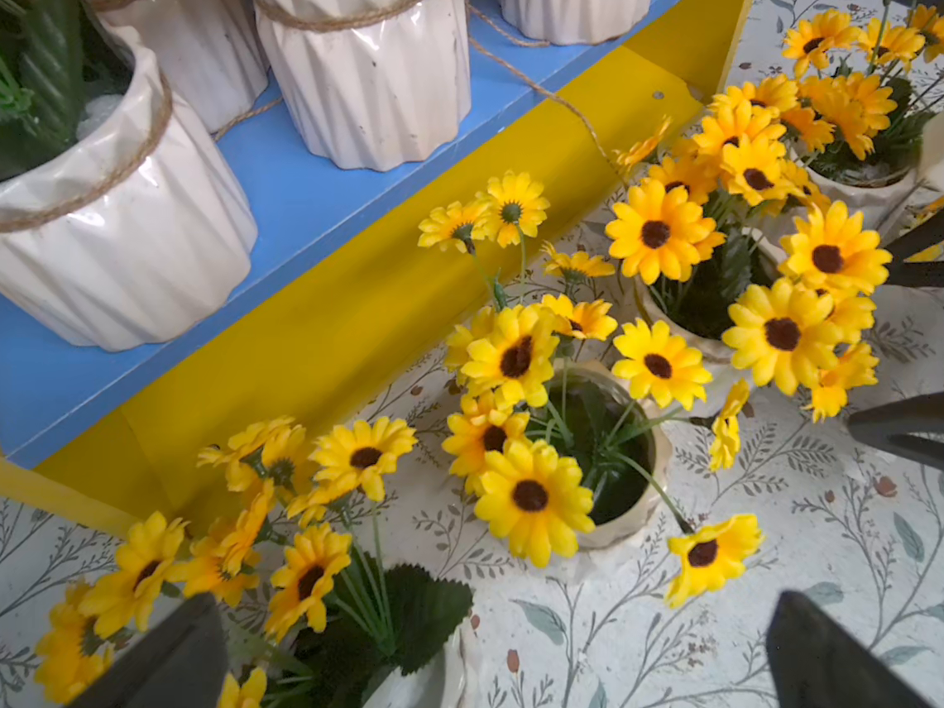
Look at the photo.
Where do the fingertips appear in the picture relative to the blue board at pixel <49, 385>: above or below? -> The fingertips appear below the blue board at pixel <49, 385> in the picture.
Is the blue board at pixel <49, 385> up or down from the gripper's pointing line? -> In the gripper's own frame, pointing straight at the blue board at pixel <49, 385> requires the gripper to move down.
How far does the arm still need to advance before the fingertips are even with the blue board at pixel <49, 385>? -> The blue board at pixel <49, 385> is 115 mm ahead.
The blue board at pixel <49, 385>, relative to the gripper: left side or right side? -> From what I can see, left.
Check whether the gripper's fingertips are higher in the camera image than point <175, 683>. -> Yes.
